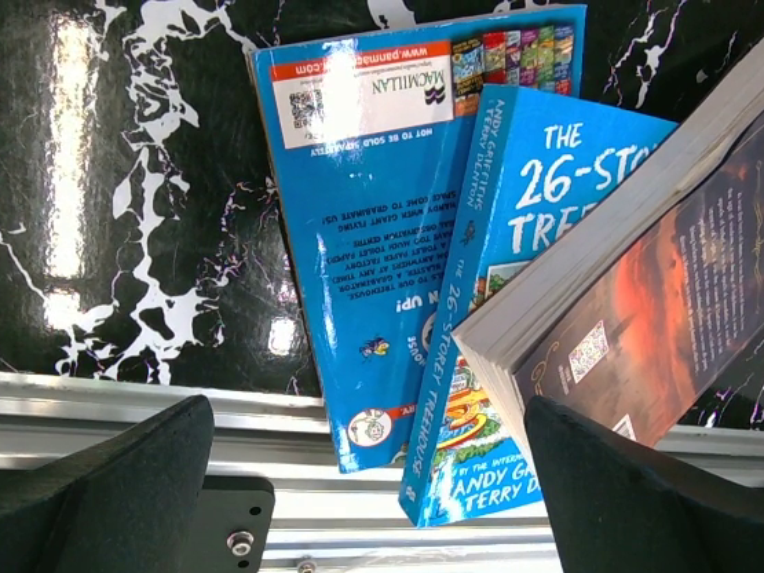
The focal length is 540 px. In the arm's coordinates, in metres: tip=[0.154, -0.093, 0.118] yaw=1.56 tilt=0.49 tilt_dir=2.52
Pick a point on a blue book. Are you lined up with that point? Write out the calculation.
Blue book: at (548, 152)
Where the gripper would land: (314, 287)
Offset right in the image ≈ 0.085 m
Offset up in the image ≈ 0.056 m
Image right, in the arm's axes = (cos(yaw), sin(yaw)) = (cos(1.56), sin(1.56)) = (0.011, 1.000)
Image up, in the arm's axes = (-sin(yaw), cos(yaw)) = (-1.000, 0.011)
Move = offset right × image right + offset up × image up = 0.085 × (0.011, 1.000) + 0.056 × (-1.000, 0.011) = (-0.055, 0.086) m
Target = tip + move = (0.154, -0.093) + (-0.055, 0.086) = (0.099, -0.007) m
Length of the move = √((-0.055)² + 0.086²) = 0.102 m
Lined up (within 0.02 m)? 0.102 ≥ 0.02, so no
